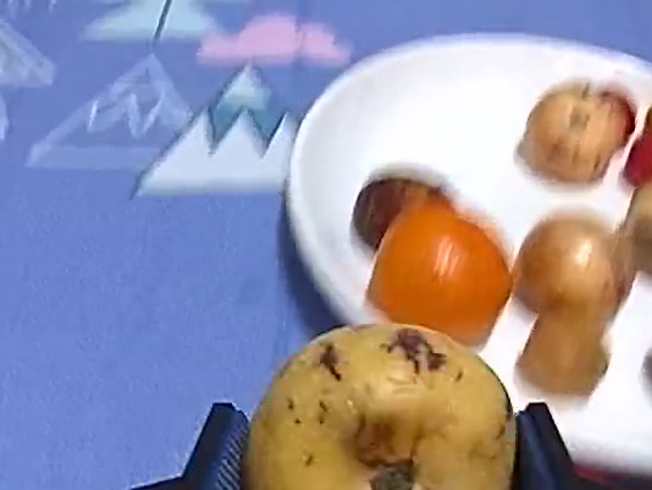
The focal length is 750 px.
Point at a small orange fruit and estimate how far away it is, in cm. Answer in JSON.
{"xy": [438, 264], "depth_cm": 23.9}
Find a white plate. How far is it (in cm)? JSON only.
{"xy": [446, 109], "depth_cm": 36.6}
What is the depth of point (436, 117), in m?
0.360
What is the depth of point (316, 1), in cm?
46.6
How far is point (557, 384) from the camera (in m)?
0.239
